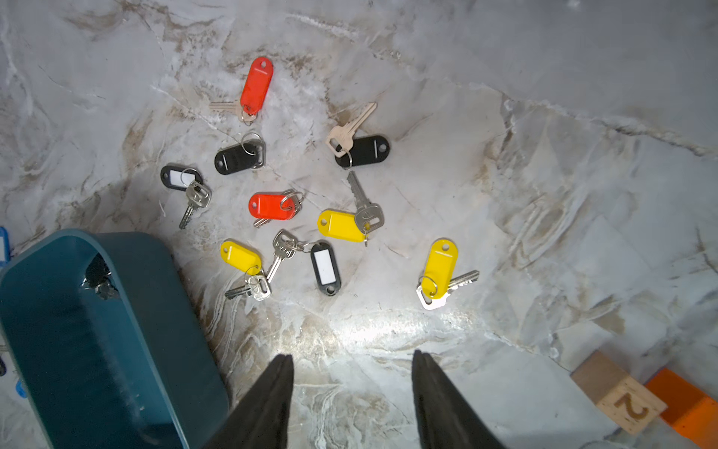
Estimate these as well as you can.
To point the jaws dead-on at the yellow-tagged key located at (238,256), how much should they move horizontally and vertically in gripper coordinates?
Left 11.8 cm and down 5.3 cm.
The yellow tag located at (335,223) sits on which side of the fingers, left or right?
Left.
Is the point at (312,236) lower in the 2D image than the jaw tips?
No.
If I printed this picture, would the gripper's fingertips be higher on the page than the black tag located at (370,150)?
No.
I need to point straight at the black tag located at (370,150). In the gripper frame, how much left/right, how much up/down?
Right 1.2 cm and up 4.3 cm.
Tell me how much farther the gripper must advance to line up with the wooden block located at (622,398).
4.3 cm.
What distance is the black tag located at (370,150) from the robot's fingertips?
16.4 cm.
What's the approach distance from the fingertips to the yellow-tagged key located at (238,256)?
14.9 cm.
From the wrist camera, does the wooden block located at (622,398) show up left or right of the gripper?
Right.
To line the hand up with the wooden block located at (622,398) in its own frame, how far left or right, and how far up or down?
Right 18.3 cm and down 8.9 cm.
